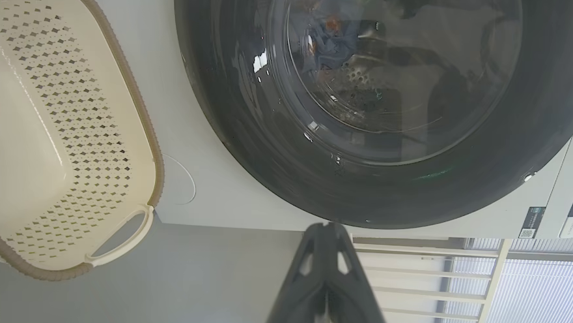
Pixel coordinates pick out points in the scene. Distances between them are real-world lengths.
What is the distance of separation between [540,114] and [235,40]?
1.150 feet

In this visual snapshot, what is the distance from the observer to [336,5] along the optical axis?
15.02 inches

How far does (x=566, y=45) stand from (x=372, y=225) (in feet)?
1.03

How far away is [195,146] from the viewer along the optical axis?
0.51 m

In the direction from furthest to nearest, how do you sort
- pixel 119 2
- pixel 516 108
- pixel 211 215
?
pixel 211 215 > pixel 119 2 > pixel 516 108

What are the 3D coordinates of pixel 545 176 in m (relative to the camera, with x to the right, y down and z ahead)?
(0.345, 0.019, 0.377)

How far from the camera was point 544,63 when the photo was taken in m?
0.29

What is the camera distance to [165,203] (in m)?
0.60

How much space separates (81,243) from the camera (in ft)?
1.40

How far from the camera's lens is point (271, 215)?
549 millimetres

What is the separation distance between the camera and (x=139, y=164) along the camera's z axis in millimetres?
488

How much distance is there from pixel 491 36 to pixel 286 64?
24.6cm

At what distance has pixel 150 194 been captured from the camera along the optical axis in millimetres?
487

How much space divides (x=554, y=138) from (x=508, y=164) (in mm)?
56

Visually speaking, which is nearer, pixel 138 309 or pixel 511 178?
pixel 511 178

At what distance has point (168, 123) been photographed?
1.654 ft

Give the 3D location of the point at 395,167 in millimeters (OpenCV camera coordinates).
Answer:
(154, 9, 435)

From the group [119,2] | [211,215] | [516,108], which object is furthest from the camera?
[211,215]

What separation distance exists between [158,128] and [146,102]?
0.136ft

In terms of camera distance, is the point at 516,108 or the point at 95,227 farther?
the point at 95,227

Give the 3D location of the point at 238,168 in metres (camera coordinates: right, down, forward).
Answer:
(-0.072, 0.011, 0.514)

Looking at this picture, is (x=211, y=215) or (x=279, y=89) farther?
(x=211, y=215)

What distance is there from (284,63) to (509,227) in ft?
1.33
